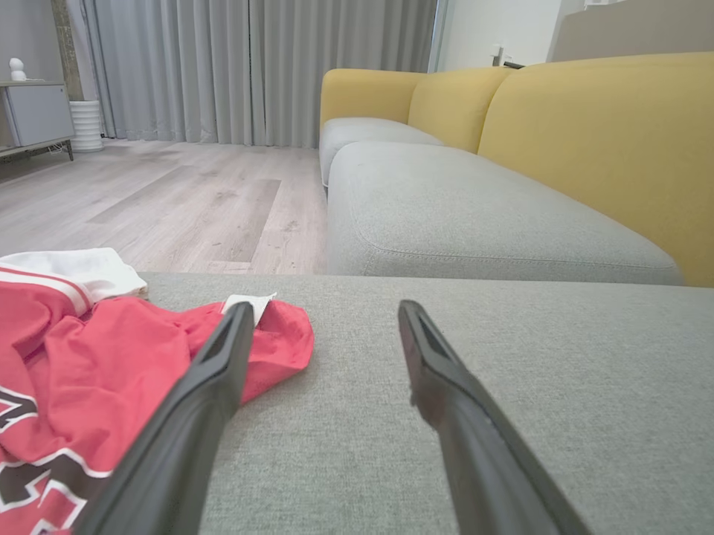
### Estimate how far from the lens the point at (236, 345) is. Measure in centimeters. Tell me briefly.
Around 8.0 cm.

### Give me the depth of the jersey at (34, 364). Measure in centimeters. Tell me briefly.
19.8 cm.

### Say how far the point at (236, 345) is from the jersey at (34, 364). Measure in centimeters. Tell me briefly.
Approximately 21.1 cm.

### From this vantage point, how far off is the point at (143, 197) (centimeters)? Tell me briefly.
Looks like 172.2 cm.

### whether the point at (3, 183) is farther from the viewer than the point at (110, 33)
no

